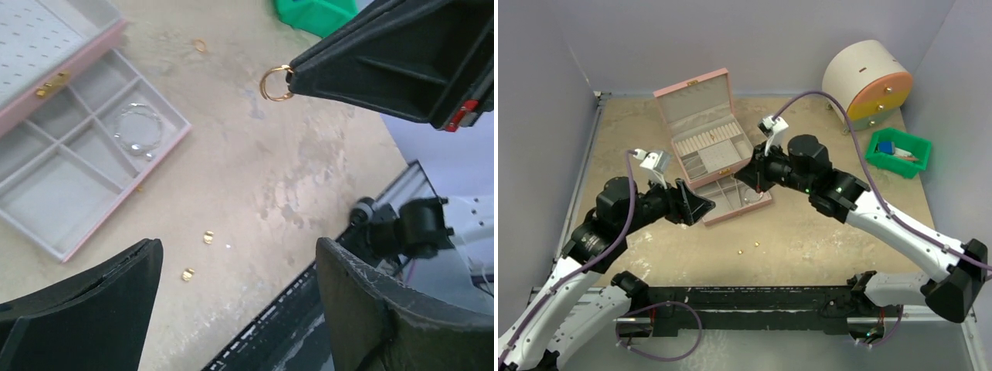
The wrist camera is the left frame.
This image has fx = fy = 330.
Question: What margin of depth does the point at (28, 252) have over the point at (14, 336)?
Answer: The additional distance from the camera to the point at (28, 252), beyond the point at (14, 336), is 0.264 m.

Question: Find how much deeper the point at (272, 106) is than the point at (106, 69) in this image.
Answer: Along the optical axis, the point at (272, 106) is offset behind the point at (106, 69) by 0.161 m.

Question: Estimate how far from the lens the point at (162, 315) is.
Answer: The estimated depth of the point at (162, 315) from the camera is 0.369 m.

